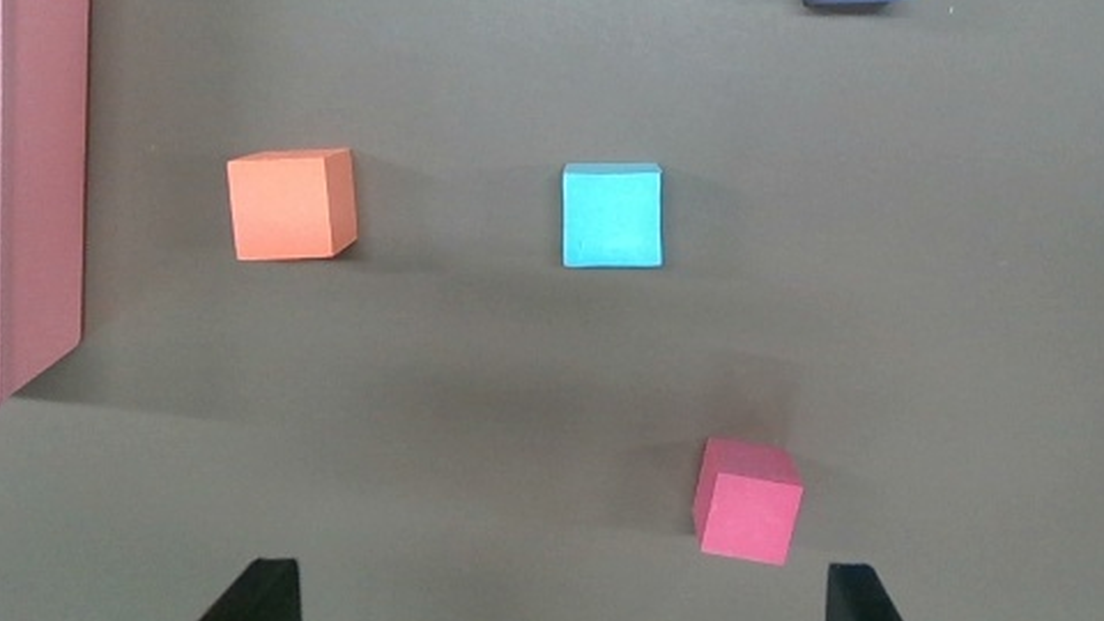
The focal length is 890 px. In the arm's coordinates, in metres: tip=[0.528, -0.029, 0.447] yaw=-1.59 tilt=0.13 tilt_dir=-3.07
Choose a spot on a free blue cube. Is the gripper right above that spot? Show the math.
Free blue cube: pixel (612, 201)
Where the gripper would land: (598, 207)
Offset right in the picture ≈ 0.009 m
Offset up in the picture ≈ 0.003 m
Picture right, in the arm's axes = (cos(yaw), sin(yaw)) = (cos(-1.59), sin(-1.59)) = (-0.019, -1.000)
Picture up, in the arm's axes = (-sin(yaw), cos(yaw)) = (1.000, -0.019)
Move = offset right * picture right + offset up * picture up = 0.009 * (-0.019, -1.000) + 0.003 * (1.000, -0.019) = (0.003, -0.009) m
New position = tip + move = (0.528, -0.029) + (0.003, -0.009) = (0.531, -0.038) m
Distance to move = sqrt(0.003^2 + (-0.009)^2) = 0.009 m
Lined up (within 0.02 m)? 0.009 < 0.02, so yes
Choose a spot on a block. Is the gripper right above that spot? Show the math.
Block: pixel (290, 196)
Where the gripper would land: (598, 207)
Offset right in the picture ≈ -0.187 m
Offset up in the picture ≈ 0.011 m
Picture right, in the arm's axes = (cos(yaw), sin(yaw)) = (cos(-1.59), sin(-1.59)) = (-0.019, -1.000)
Picture up, in the arm's axes = (-sin(yaw), cos(yaw)) = (1.000, -0.019)
Move = offset right * picture right + offset up * picture up = -0.187 * (-0.019, -1.000) + 0.011 * (1.000, -0.019) = (0.015, 0.187) m
New position = tip + move = (0.528, -0.029) + (0.015, 0.187) = (0.543, 0.158) m
Distance to move = sqrt(0.015^2 + 0.187^2) = 0.188 m
Lined up (within 0.02 m)? 0.188 >= 0.02, so no
